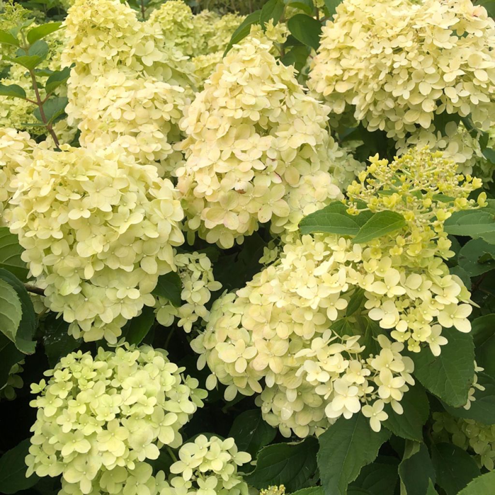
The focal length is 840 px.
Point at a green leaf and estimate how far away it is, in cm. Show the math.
Position in the image: (447, 368)
Opposite edges: (441, 399), (455, 329)
Size in pixels = sqrt((455 - 441)^2 + (399 - 329)^2) = 71 px
Actual size: about 6.0 cm
Depth = focal length * actual size / size in pixels = 840 * 6.0 / 71 = 71.0 cm
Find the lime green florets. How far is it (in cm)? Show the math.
Position in the image: (94, 233)
Opposite edges: (67, 146), (120, 333)
Size in pixels = sqrt((120 - 67)^2 + (333 - 146)^2) = 194 px
Actual size: about 17.4 cm
Depth = focal length * actual size / size in pixels = 840 * 17.4 / 194 = 75.3 cm
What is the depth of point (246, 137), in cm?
82.6
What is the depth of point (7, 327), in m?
0.731
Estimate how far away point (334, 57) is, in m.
0.963
